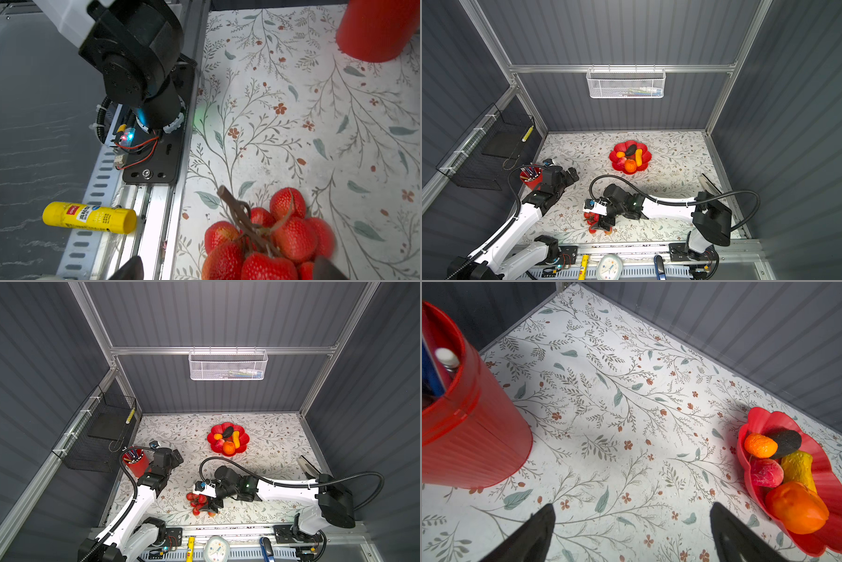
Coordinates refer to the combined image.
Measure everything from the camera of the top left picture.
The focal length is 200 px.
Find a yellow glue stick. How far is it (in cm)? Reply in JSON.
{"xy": [90, 217], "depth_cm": 21.4}
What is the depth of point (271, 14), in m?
0.395
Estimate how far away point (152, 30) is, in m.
0.177
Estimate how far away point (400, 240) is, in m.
0.207
